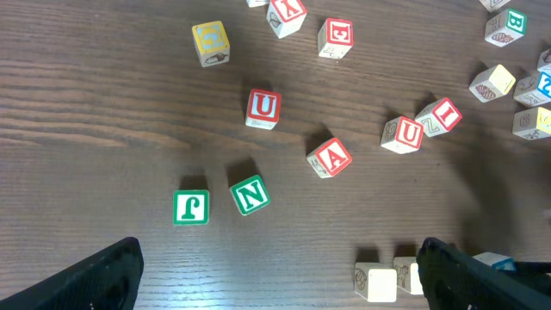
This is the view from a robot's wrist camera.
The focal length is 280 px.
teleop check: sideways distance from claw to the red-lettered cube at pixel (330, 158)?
The lateral move that lines the hand up with the red-lettered cube at pixel (330, 158) is 0.053 meters right.

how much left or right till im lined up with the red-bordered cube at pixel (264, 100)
For the fingers to line up with the red-bordered cube at pixel (264, 100), the hand should shift 0.012 meters left.

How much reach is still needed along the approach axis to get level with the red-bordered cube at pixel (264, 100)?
For the fingertips to be even with the red-bordered cube at pixel (264, 100), the arm must advance 0.200 meters.

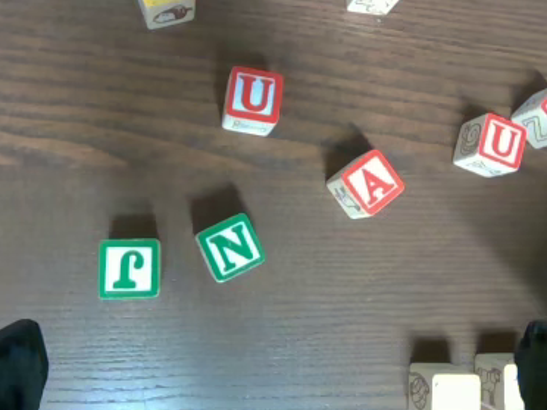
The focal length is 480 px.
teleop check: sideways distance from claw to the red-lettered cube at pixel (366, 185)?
The lateral move that lines the hand up with the red-lettered cube at pixel (366, 185) is 0.053 meters right.

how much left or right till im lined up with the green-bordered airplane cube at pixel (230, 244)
For the fingers to line up with the green-bordered airplane cube at pixel (230, 244), the hand should shift 0.025 meters left.

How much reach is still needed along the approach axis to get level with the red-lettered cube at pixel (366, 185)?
For the fingertips to be even with the red-lettered cube at pixel (366, 185), the arm must advance 0.179 meters.

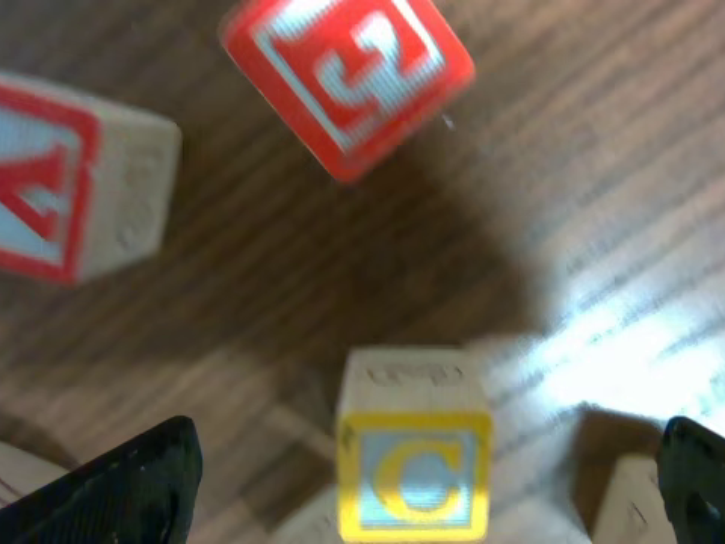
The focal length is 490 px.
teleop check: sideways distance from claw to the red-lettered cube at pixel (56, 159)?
The lateral move that lines the hand up with the red-lettered cube at pixel (56, 159) is 0.059 meters left.

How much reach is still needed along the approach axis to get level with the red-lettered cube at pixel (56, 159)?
For the fingertips to be even with the red-lettered cube at pixel (56, 159), the arm must advance 0.008 meters.

